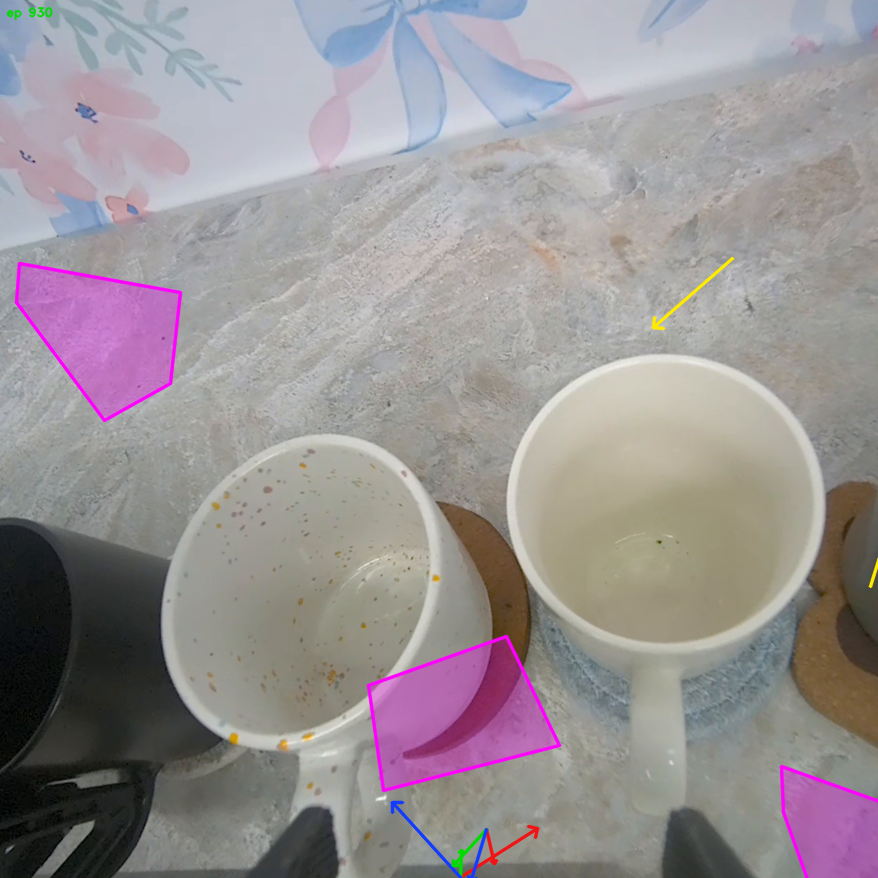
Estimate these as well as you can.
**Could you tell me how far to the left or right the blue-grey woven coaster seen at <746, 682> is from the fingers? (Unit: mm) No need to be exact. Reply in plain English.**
100 mm right, approximately.

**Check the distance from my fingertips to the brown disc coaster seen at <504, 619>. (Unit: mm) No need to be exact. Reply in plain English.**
Roughly 158 mm.

